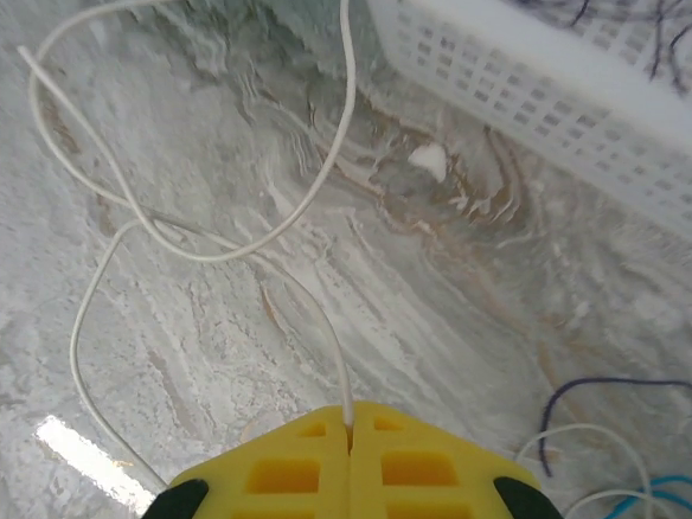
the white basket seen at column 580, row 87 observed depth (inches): 5
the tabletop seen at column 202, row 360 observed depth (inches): 8
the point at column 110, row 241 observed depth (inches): 9
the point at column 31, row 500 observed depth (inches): 8
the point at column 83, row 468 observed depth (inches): 8
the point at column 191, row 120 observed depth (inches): 10
